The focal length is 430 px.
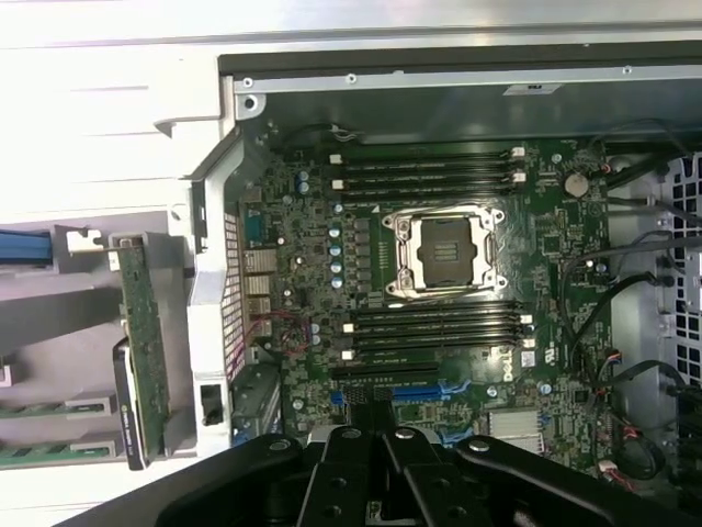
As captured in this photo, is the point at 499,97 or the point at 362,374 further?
the point at 362,374

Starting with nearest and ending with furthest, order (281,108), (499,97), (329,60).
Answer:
(329,60), (281,108), (499,97)

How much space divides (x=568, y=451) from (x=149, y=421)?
34.2 centimetres

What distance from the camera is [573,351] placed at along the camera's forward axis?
35.1 cm

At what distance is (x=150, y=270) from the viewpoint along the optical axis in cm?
36.3

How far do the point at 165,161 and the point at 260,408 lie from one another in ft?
0.75

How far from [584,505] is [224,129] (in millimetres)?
199

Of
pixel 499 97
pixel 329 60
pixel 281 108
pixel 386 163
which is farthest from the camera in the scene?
pixel 386 163

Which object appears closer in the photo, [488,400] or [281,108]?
[281,108]

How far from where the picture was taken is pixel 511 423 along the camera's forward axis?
0.36 metres

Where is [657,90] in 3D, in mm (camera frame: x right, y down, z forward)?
(170, -98, 235)

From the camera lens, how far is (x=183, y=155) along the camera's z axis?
0.21 m

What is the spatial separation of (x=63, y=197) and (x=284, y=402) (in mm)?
258

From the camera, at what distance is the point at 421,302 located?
1.178 feet

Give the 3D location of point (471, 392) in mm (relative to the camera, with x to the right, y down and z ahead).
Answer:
(102, 105, 364)

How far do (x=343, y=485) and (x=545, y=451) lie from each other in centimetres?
35.1

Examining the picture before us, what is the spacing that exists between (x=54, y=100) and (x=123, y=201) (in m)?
0.10

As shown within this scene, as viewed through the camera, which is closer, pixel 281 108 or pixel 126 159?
pixel 281 108

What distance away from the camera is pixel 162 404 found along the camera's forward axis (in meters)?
0.34

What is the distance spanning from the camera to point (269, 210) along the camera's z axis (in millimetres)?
354

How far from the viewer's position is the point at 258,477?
0.298ft

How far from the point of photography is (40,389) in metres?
0.36

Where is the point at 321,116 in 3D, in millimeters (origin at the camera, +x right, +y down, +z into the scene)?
(-18, -94, 268)
